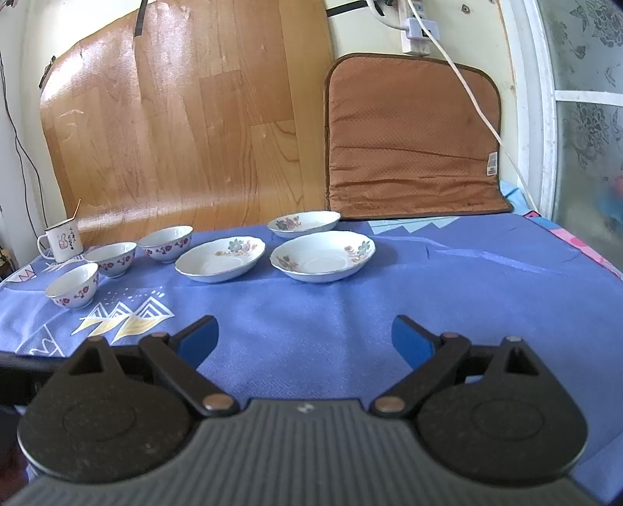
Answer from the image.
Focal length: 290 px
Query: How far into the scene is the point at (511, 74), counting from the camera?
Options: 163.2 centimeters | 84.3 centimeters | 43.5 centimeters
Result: 43.5 centimeters
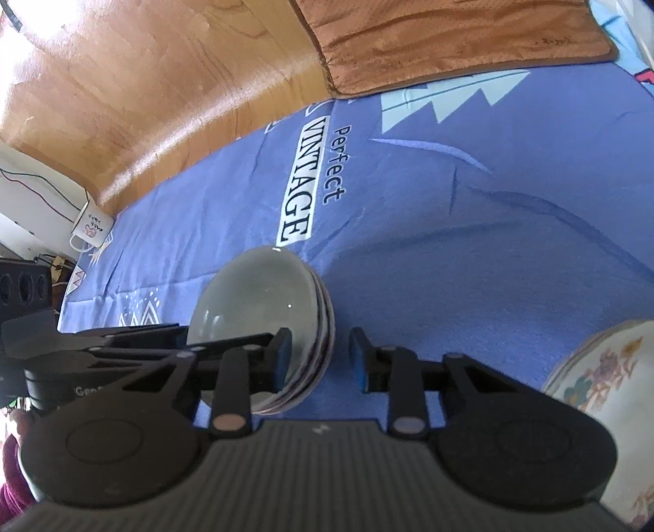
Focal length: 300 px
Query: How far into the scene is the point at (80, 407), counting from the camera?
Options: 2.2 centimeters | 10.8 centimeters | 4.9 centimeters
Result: 4.9 centimeters
